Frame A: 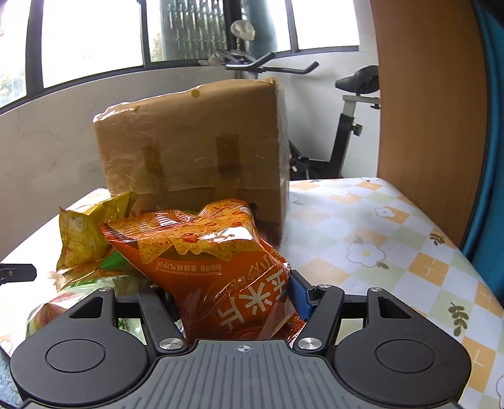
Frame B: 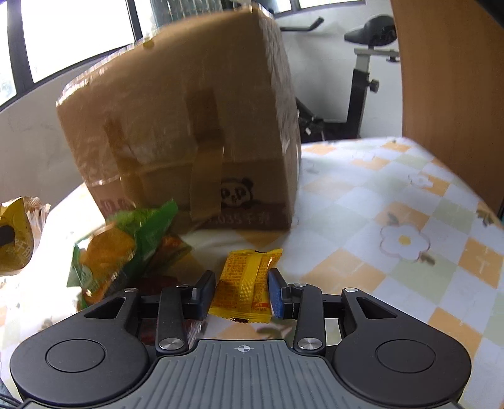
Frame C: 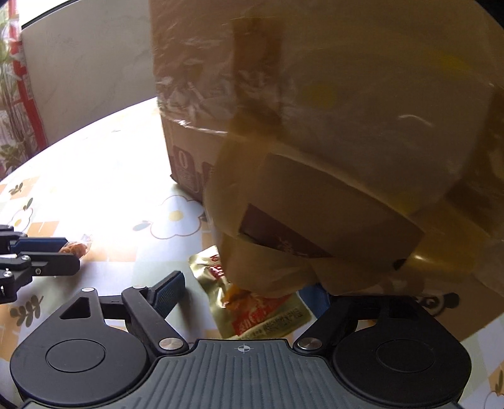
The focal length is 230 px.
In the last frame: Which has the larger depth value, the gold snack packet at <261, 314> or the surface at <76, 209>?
the surface at <76, 209>
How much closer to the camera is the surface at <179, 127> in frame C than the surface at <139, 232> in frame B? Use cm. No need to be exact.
4 centimeters
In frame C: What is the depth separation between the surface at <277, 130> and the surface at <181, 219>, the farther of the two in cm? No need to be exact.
about 10 centimeters
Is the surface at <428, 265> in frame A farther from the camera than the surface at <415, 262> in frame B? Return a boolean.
true
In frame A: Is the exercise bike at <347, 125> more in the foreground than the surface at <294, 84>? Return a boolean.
true
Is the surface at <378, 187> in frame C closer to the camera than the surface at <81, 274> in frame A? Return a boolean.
true
